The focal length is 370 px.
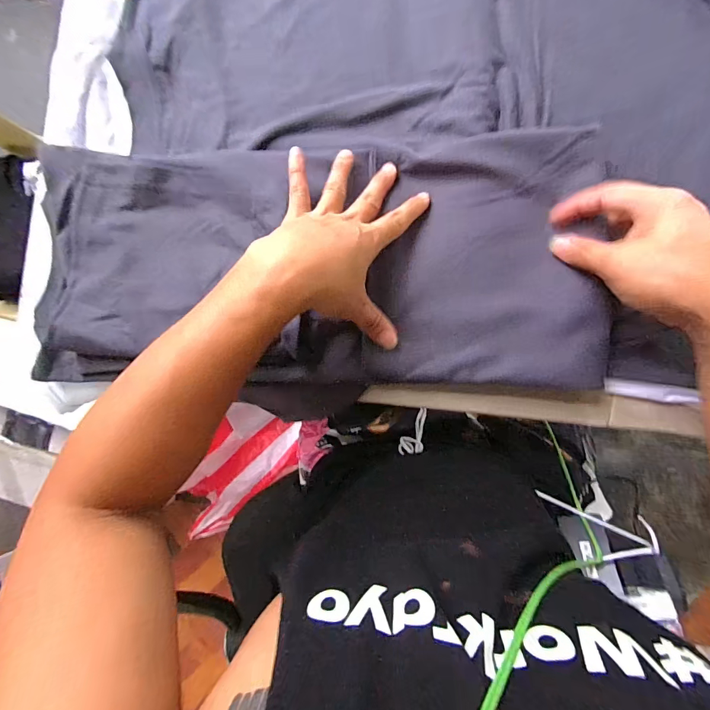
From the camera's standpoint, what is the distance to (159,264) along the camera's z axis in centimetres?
35.2

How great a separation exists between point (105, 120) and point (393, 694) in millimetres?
529

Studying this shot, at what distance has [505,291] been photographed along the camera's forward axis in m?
0.322

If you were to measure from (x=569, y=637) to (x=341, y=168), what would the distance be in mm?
373

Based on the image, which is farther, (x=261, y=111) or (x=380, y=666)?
(x=261, y=111)

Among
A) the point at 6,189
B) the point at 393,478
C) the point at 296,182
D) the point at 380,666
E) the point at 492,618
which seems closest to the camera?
the point at 380,666

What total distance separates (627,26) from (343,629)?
0.545m

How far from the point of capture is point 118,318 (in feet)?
1.096

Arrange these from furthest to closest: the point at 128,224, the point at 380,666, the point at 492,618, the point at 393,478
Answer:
1. the point at 393,478
2. the point at 128,224
3. the point at 492,618
4. the point at 380,666

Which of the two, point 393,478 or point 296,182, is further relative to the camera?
point 393,478

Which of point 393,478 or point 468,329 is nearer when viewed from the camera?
point 468,329

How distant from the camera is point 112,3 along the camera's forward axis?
1.284ft

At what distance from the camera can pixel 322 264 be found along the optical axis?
0.241 metres

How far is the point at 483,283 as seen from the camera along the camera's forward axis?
0.326m

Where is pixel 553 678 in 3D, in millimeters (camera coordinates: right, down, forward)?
(96, 157, 181)

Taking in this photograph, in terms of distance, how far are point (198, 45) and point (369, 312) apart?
0.341 metres

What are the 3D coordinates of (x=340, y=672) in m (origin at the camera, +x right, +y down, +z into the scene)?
(-0.007, 0.155, 0.183)

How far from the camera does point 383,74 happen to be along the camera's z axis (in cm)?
37.1

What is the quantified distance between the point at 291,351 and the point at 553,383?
0.732 feet

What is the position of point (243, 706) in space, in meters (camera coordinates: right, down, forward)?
(-0.052, 0.164, 0.174)

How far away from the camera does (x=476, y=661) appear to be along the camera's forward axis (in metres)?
0.190

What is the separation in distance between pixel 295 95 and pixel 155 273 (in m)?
0.227

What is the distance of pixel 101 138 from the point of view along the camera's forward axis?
15.05 inches
